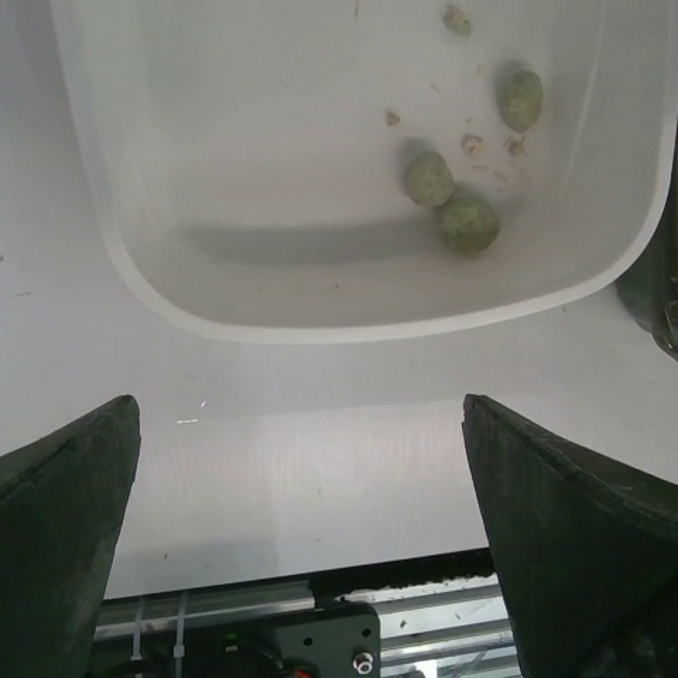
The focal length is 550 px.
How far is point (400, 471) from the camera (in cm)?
36.1
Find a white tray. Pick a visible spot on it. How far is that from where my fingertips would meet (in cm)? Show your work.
Where the fingertips would meet: pixel (299, 408), depth ≈ 14.9 cm
White tray: pixel (242, 151), depth ≈ 30.4 cm
Forward = object depth − fingertip depth = 30.4 − 14.9 = 15.5 cm
Right of the fingertips ≈ -3.4 cm
Down from the fingertips ≈ -12.3 cm
Straight-line distance = √(forward² + right² + down²) = √(15.5² + (-3.4)² + (-12.3)²) = 20.1 cm
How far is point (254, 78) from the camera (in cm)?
29.8
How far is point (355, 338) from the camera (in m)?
0.255
